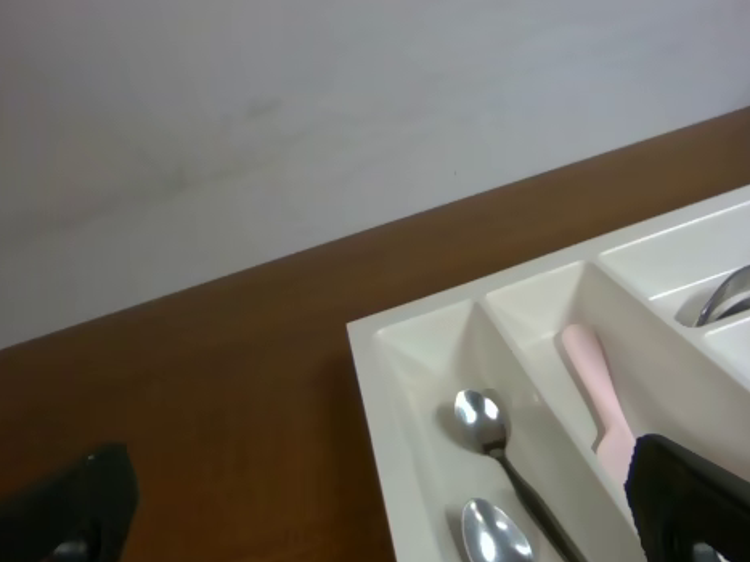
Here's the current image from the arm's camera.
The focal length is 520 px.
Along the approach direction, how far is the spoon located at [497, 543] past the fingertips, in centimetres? 8.9 cm
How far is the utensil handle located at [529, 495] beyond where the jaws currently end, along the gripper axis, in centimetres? 12.4 cm
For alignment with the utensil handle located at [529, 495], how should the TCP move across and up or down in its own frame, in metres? Right by 0.075 m, down by 0.148 m
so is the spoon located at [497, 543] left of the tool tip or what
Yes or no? No
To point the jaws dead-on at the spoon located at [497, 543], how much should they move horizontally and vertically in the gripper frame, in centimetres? Right by 5.1 cm, down by 14.0 cm
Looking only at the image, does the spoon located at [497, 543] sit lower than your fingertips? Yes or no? Yes
